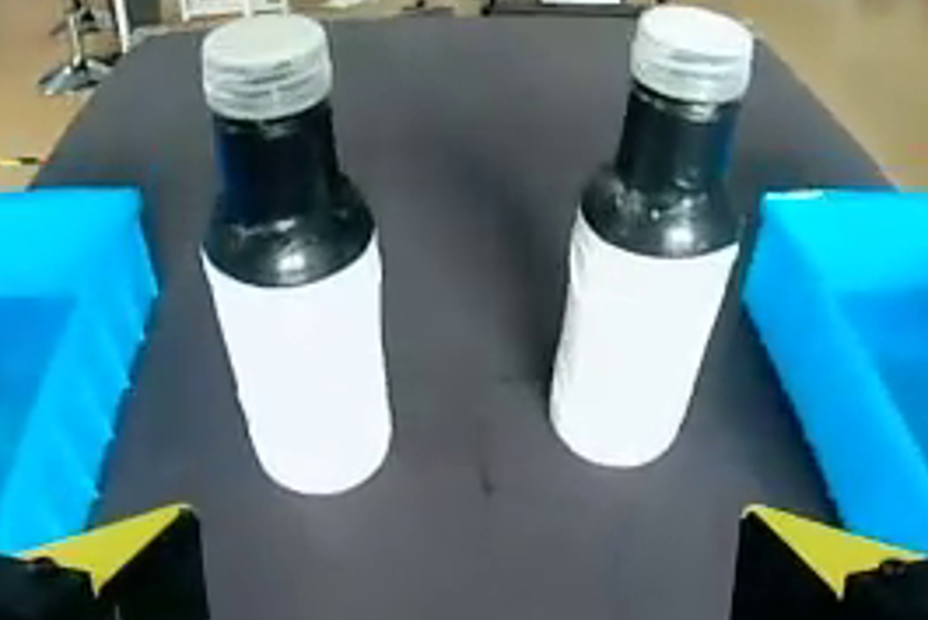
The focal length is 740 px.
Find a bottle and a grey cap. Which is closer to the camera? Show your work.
Bottle: pixel (656, 229), depth ≈ 25.4 cm
Grey cap: pixel (267, 64), depth ≈ 19.9 cm
Depths: 19.9 < 25.4
Closer: grey cap
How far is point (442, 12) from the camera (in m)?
2.78
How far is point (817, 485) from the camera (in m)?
0.32
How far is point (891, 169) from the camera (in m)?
2.08
